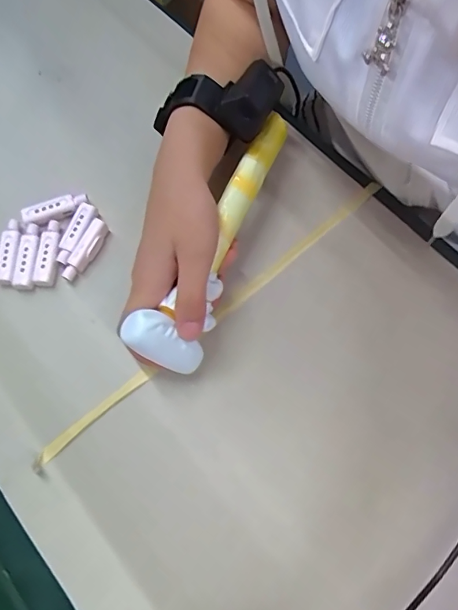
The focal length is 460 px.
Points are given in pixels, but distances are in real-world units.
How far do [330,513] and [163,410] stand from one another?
141 mm

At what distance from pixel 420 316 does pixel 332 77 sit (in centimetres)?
19.4

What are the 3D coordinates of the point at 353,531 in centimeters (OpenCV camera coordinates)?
(8.5, 15.6, 31.5)

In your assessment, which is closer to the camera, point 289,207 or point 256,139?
point 256,139

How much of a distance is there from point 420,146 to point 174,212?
15.8 cm

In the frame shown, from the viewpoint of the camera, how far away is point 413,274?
1.233 feet

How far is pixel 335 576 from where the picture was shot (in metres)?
0.302

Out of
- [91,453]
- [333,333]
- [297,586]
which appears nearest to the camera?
[297,586]

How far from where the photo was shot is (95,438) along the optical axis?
0.338 m

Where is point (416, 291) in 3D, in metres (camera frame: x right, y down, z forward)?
(0.153, -0.011, 0.372)

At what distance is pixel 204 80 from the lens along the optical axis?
357mm

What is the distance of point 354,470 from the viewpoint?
335mm

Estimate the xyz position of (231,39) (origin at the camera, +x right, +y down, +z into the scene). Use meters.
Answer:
(0.002, -0.222, 0.383)

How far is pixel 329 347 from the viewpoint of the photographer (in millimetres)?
371

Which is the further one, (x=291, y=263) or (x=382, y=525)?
(x=291, y=263)

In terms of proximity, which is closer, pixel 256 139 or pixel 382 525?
pixel 382 525

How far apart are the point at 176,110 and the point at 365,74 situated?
0.486 ft

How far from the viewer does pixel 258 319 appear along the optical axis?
0.371m

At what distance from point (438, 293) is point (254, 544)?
23.7 cm

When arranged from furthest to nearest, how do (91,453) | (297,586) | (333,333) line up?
(333,333) → (91,453) → (297,586)

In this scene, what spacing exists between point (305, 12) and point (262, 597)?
0.369m

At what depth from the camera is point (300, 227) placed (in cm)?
38.7

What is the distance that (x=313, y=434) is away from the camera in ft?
1.150
